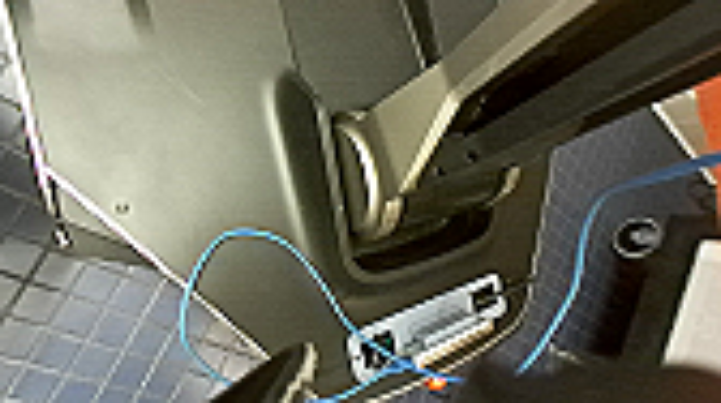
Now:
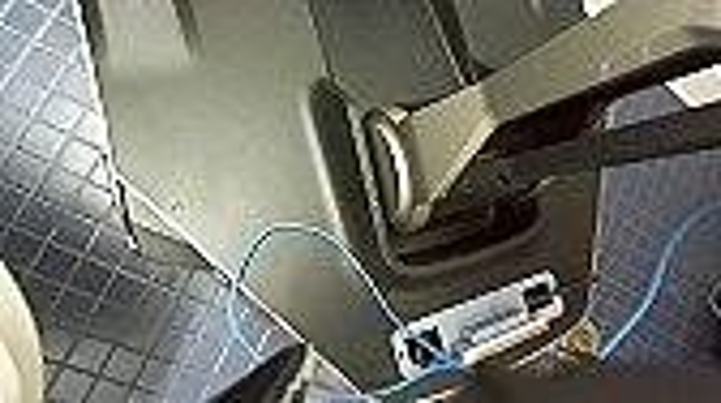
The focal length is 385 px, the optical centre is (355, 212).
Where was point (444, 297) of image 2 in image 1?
[396, 302]
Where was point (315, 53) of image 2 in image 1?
[280, 38]
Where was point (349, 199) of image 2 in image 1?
[313, 202]
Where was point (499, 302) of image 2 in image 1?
[446, 306]
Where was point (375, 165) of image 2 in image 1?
[340, 166]
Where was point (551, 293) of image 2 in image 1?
[496, 294]
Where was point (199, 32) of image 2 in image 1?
[147, 2]
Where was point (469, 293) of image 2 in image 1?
[419, 297]
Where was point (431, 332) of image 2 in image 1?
[383, 336]
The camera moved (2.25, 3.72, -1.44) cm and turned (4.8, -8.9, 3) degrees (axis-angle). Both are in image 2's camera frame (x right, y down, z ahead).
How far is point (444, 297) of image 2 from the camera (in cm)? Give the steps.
Same point in image 1: (396, 302)
Lens distortion: small
With the camera's turn undone = (396, 302) rotated by (-4.8, 8.9, -3) degrees = (466, 336)
Disparity in y = 336 − 297 = 39 px
Pixels from centre = 336 − 212 = 124 px
Depth = (focal length × move down − pixels from centre × move ahead) ÷ disparity = (385 × 3.72 − 124 × (-1.44)) ÷ 39 = (1432.2 − (-178.56)) ÷ 39 = 1610.76 ÷ 39 = 41.3 cm
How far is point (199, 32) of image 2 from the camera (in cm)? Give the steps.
Same point in image 1: (147, 2)
Lens distortion: small
With the camera's turn undone = (147, 2) rotated by (-4.8, 8.9, -3) degrees = (216, 63)
Disparity in y = 63 − 32 = 31 px
Pixels from centre = 63 − 212 = -149 px
Depth = (focal length × move down − pixels from centre × move ahead) ÷ disparity = (385 × 3.72 − (-149) × (-1.44)) ÷ 31 = (1432.2 − 214.56) ÷ 31 = 1217.64 ÷ 31 = 39.3 cm
